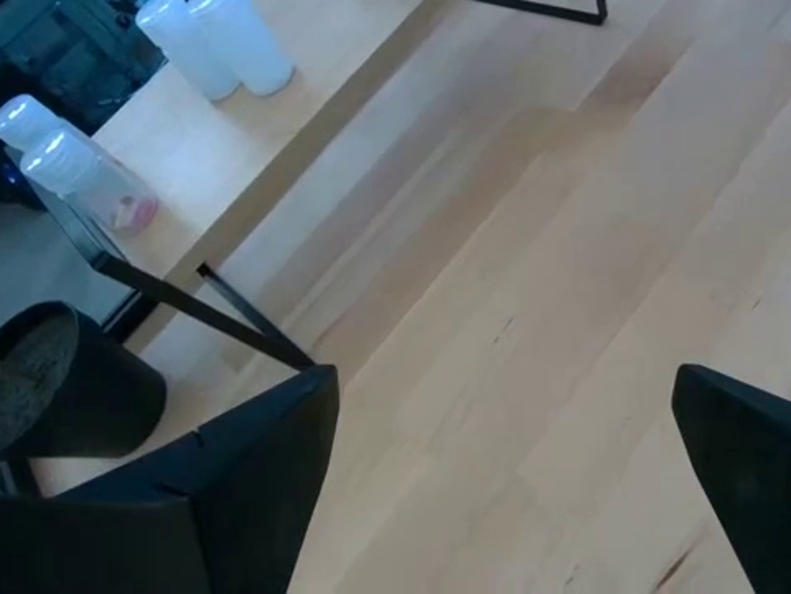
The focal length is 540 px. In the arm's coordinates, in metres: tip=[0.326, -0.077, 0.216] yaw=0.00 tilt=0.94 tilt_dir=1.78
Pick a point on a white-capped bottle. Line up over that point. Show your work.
White-capped bottle: pixel (239, 35)
Spot straight below the gripper: (589, 546)
Error right in the picture ≈ -0.155 m
Error up in the picture ≈ 0.261 m
Picture right, in the arm's axes = (cos(yaw), sin(yaw)) = (cos(0.00), sin(0.00)) = (1.000, 0.000)
Picture up, in the arm's axes = (-sin(yaw), cos(yaw)) = (0.000, 1.000)
Move = error right × picture right + error up × picture up = -0.155 × (1.000, 0.000) + 0.261 × (0.000, 1.000) = (-0.155, 0.261) m
New position = tip + move = (0.326, -0.077) + (-0.155, 0.261) = (0.171, 0.184) m
Distance to move = √((-0.155)² + 0.261²) = 0.304 m
Lined up before moving (within 0.02 m)? 0.304 ≥ 0.02, so no
